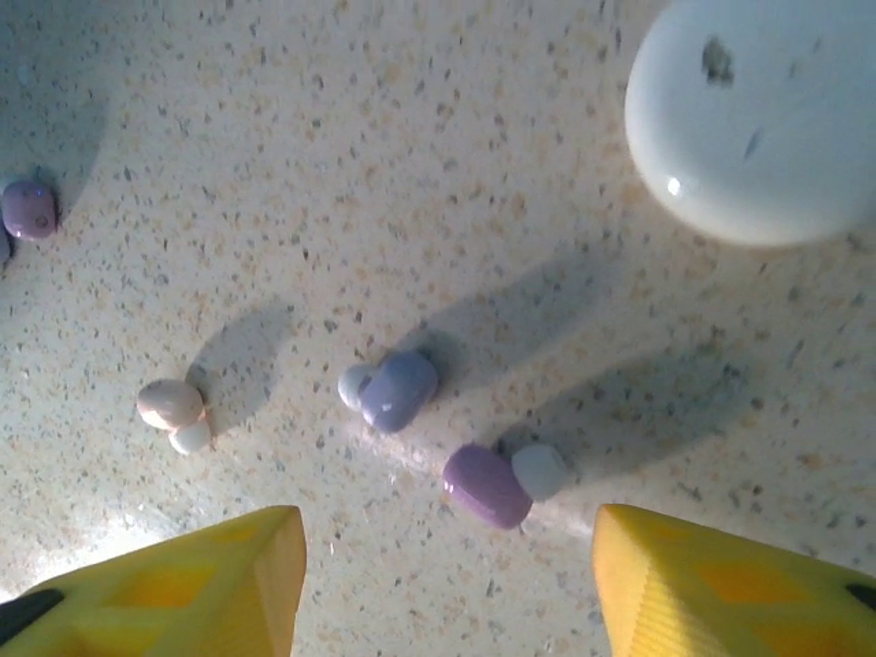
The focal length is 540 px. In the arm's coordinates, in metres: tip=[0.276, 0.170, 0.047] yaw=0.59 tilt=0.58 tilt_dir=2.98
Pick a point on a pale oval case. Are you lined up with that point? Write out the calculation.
Pale oval case: at (760, 117)
Where the gripper would land: (503, 481)
Error right in the picture ≈ 0.047 m
Error up in the picture ≈ 0.068 m
Picture right, in the arm's axes = (cos(yaw), sin(yaw)) = (cos(0.59), sin(0.59)) = (0.831, 0.556)
Picture up, in the arm's axes = (-sin(yaw), cos(yaw)) = (-0.556, 0.831)
Move = error right · picture right + error up · picture up = 0.047 · (0.831, 0.556) + 0.068 · (-0.556, 0.831) = (0.001, 0.083) m
New position = tip + move = (0.276, 0.170) + (0.001, 0.083) = (0.277, 0.253) m
Distance to move = √(0.001² + 0.083²) = 0.083 m
Lined up (within 0.02 m)? 0.083 ≥ 0.02, so no
